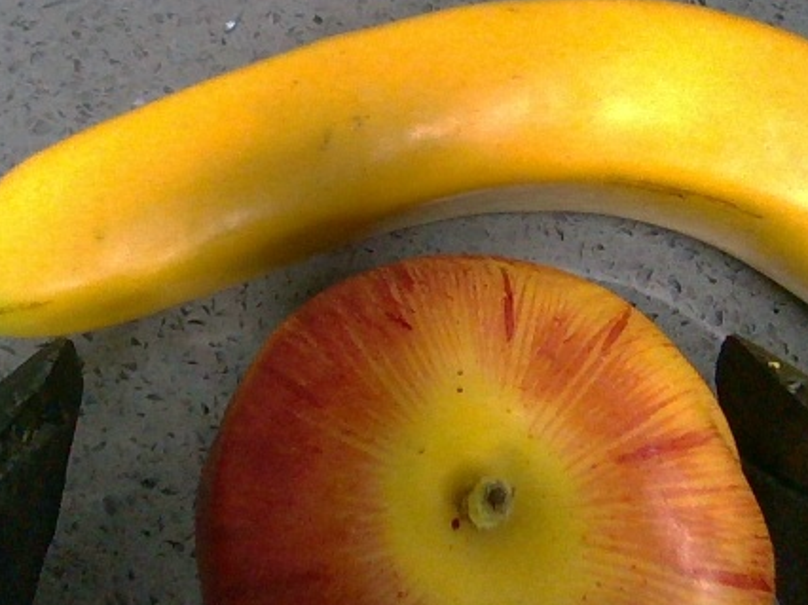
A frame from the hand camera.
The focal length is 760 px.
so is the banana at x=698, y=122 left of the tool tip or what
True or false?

false

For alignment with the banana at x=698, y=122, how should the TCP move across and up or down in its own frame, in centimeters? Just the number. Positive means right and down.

[4.9, -2.1]

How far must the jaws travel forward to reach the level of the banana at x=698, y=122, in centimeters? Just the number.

2.7

